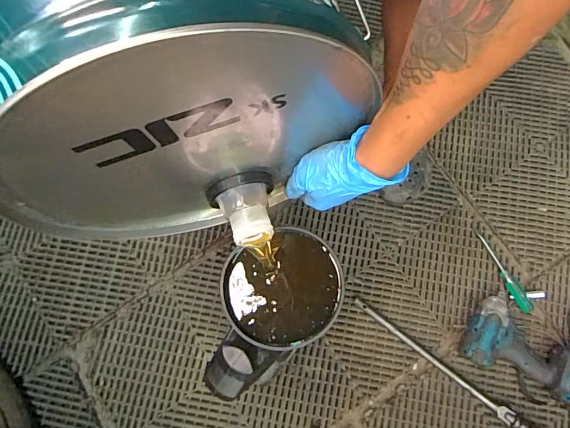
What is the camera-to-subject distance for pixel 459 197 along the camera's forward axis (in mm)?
824

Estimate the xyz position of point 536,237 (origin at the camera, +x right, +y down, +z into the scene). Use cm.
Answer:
(53.2, 5.1, 78.3)

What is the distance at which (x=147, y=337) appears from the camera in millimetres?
840

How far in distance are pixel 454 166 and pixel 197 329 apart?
0.636 metres

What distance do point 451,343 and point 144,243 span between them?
0.652 m

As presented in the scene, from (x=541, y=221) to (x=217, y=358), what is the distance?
2.300 feet

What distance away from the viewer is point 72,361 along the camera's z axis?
850 mm

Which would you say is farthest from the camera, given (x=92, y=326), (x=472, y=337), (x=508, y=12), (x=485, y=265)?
(x=92, y=326)

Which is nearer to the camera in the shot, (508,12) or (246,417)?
(508,12)

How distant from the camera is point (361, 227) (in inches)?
32.60

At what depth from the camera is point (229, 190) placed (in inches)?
15.48

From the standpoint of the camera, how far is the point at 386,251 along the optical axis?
0.811 m

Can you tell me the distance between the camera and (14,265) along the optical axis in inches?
35.38

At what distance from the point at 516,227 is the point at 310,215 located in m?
0.441

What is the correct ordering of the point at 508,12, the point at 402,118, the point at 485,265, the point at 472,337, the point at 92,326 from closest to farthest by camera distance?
1. the point at 508,12
2. the point at 402,118
3. the point at 472,337
4. the point at 485,265
5. the point at 92,326

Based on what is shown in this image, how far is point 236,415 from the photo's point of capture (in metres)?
0.783

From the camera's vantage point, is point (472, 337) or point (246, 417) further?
point (246, 417)

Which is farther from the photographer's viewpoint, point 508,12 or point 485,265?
point 485,265

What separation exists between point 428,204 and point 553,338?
1.167ft

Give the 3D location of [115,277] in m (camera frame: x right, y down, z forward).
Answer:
(-0.336, 0.126, 0.869)

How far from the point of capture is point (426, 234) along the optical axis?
81.6cm

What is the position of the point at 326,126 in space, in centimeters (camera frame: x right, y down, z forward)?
(4.1, -8.4, 37.4)

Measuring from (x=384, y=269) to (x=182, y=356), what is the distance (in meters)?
0.428
